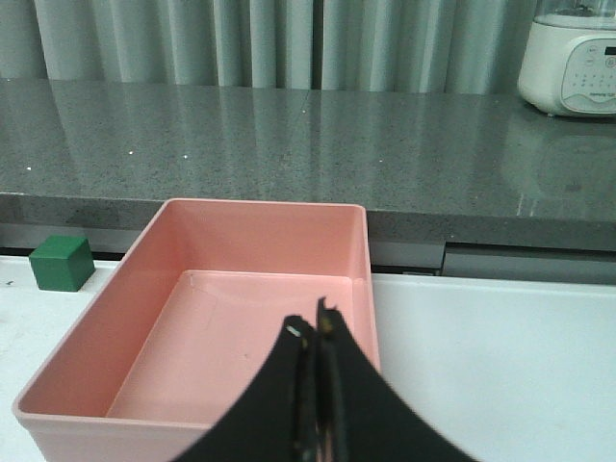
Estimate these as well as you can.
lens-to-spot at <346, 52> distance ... 111.2 cm.
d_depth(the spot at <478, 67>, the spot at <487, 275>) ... 48.4 cm.
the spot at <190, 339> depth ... 50.2 cm.
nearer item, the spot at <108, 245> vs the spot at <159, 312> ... The spot at <159, 312>.
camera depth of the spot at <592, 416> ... 42.7 cm.
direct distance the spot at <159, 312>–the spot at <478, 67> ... 91.9 cm.
